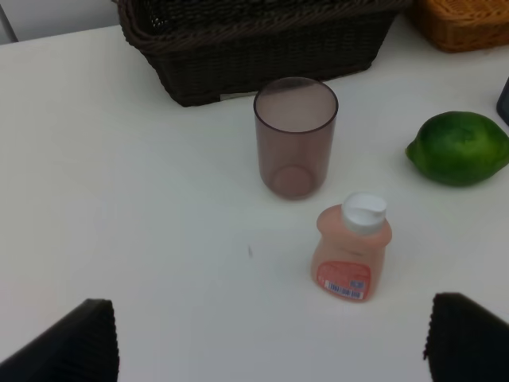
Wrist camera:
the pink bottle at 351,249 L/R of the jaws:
Right
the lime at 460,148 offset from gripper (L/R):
Right: 0.174 m
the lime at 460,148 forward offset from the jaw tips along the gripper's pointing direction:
0.301 m
